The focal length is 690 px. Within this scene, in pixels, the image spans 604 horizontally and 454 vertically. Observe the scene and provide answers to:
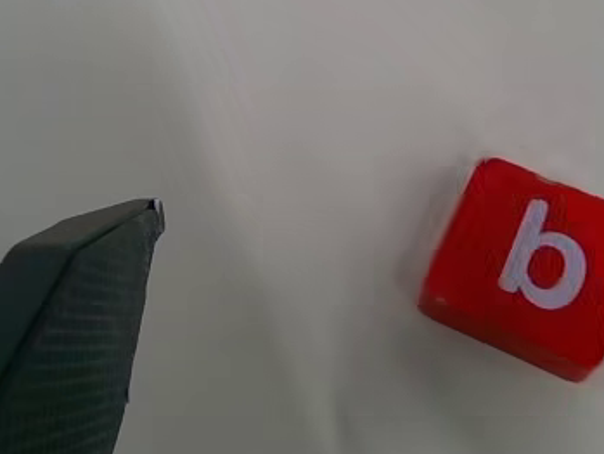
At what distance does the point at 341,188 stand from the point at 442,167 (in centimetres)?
2.1

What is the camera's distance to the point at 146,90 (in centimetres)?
15.4

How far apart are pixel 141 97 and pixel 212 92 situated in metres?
0.016

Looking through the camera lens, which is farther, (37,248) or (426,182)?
(426,182)

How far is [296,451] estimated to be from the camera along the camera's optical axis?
11.3 centimetres

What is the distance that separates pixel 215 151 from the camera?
145 millimetres

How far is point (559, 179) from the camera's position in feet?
0.429

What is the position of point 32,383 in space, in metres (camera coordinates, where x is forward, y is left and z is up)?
(0.068, 0.025, -0.015)

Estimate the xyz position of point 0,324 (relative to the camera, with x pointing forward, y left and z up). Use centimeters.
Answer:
(6.9, 2.9, -0.9)

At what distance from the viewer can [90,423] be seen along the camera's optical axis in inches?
3.22

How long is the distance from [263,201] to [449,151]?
0.039 meters

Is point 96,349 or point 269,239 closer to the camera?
point 96,349

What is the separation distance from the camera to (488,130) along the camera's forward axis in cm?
13.9

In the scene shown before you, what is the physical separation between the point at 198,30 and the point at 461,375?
0.100 m

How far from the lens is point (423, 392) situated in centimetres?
11.6

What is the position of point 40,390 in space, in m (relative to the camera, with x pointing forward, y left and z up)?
(0.070, 0.025, -0.016)

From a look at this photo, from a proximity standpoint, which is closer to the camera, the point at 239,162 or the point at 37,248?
the point at 37,248

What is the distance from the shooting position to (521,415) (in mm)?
111

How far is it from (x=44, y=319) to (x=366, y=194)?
77 mm

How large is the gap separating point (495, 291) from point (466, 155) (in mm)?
34

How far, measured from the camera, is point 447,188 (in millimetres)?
134
